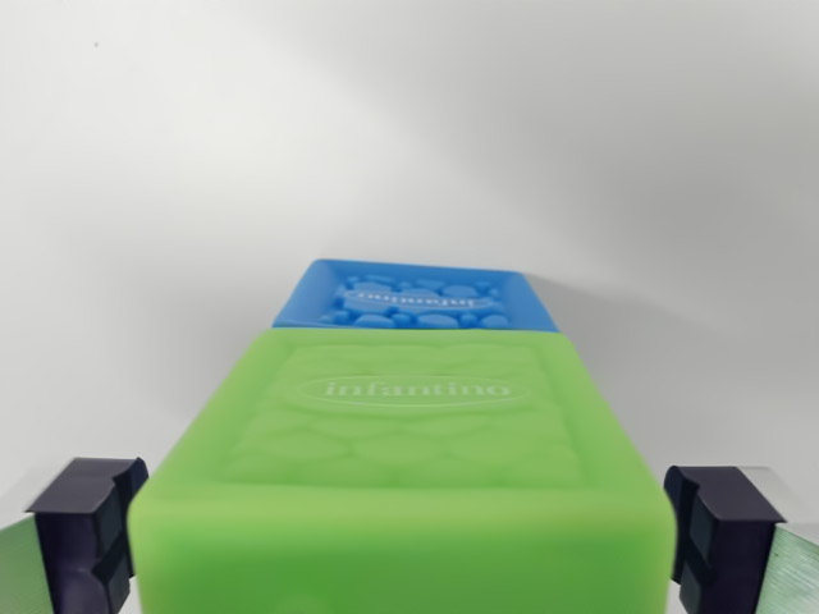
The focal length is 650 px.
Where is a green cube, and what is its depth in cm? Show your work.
Location: (365, 472)
Opposite edges: (158, 471), (648, 471)
Span in pixels = 648 - 158 = 490 px
Real span ≈ 5.3 cm
Depth = focal length × real span / span in pixels = 650 × 5.3 / 490 = 7.0 cm
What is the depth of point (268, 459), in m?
0.070
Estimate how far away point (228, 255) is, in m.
0.163
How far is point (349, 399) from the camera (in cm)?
8.3
